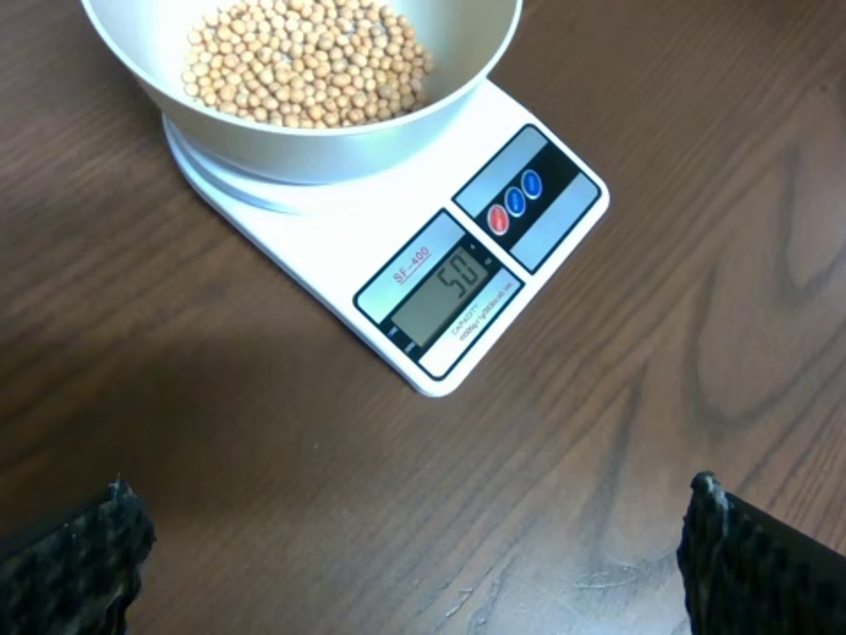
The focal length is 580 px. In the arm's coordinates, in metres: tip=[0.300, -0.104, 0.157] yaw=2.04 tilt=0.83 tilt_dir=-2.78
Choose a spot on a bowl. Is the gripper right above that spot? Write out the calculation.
Bowl: at (464, 27)
Spot straight below the gripper: (372, 532)
Offset right in the image ≈ 0.029 m
Offset up in the image ≈ 0.212 m
Image right, in the arm's axes = (cos(yaw), sin(yaw)) = (cos(2.04), sin(2.04)) = (-0.452, 0.892)
Image up, in the arm's axes = (-sin(yaw), cos(yaw)) = (-0.892, -0.452)
Move = offset right × image right + offset up × image up = 0.029 × (-0.452, 0.892) + 0.212 × (-0.892, -0.452) = (-0.202, -0.070) m
Goal = tip + move = (0.300, -0.104) + (-0.202, -0.070) = (0.098, -0.174) m
Length of the move = √((-0.202)² + (-0.070)²) = 0.214 m
Lined up (within 0.02 m)? 0.214 ≥ 0.02, so no
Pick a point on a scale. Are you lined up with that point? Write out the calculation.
Scale: at (425, 246)
Spot straight below the gripper: (372, 532)
Offset right in the image ≈ 0.019 m
Offset up in the image ≈ 0.128 m
Image right, in the arm's axes = (cos(yaw), sin(yaw)) = (cos(2.04), sin(2.04)) = (-0.452, 0.892)
Image up, in the arm's axes = (-sin(yaw), cos(yaw)) = (-0.892, -0.452)
Move = offset right × image right + offset up × image up = 0.019 × (-0.452, 0.892) + 0.128 × (-0.892, -0.452) = (-0.123, -0.041) m
Goal = tip + move = (0.300, -0.104) + (-0.123, -0.041) = (0.177, -0.145) m
Length of the move = √((-0.123)² + (-0.041)²) = 0.130 m
Lined up (within 0.02 m)? 0.130 ≥ 0.02, so no
